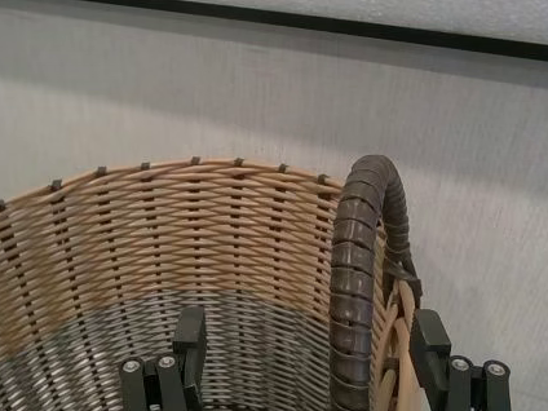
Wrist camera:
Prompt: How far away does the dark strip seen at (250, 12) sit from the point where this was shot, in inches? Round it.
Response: 17 inches

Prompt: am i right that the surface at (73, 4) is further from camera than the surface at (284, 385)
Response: Yes

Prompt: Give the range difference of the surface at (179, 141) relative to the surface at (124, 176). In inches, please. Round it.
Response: 7 inches

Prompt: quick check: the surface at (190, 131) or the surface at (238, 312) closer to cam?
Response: The surface at (238, 312)

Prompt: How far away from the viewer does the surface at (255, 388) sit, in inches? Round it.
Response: 18 inches

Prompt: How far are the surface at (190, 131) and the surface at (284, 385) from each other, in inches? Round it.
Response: 11 inches

